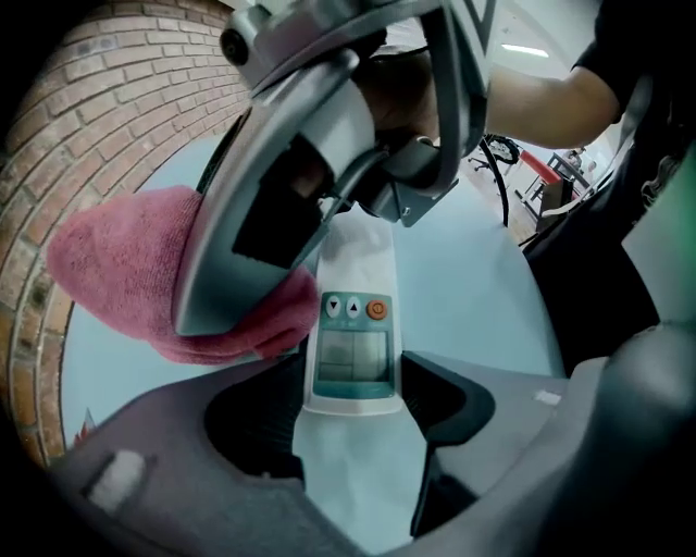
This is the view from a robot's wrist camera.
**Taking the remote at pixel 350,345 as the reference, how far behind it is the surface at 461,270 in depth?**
about 7.2 cm

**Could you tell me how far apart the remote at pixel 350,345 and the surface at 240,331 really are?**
about 7.0 cm

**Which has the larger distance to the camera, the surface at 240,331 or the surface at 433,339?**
the surface at 433,339

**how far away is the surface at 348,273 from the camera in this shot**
about 8.8 cm

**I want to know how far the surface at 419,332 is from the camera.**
about 11.3 cm

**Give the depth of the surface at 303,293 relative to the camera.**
about 9.3 cm

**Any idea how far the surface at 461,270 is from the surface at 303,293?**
about 14.4 cm

